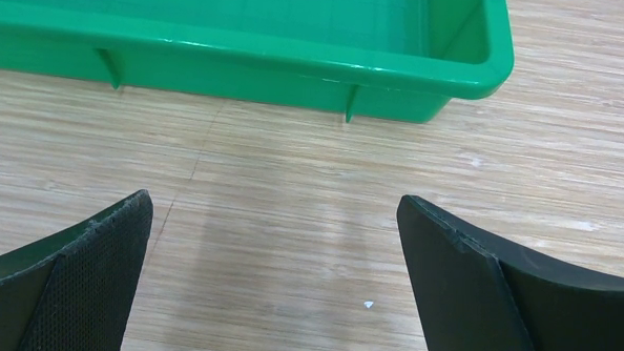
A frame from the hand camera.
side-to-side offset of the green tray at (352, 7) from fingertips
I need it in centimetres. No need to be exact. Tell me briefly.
Probably 4 centimetres to the right.
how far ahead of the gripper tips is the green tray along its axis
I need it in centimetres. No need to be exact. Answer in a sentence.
It's 15 centimetres.
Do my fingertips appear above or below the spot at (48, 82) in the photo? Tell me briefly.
The fingertips appear below the spot at (48, 82) in the photo.
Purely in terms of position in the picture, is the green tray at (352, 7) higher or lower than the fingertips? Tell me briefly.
The green tray at (352, 7) is higher in the picture.
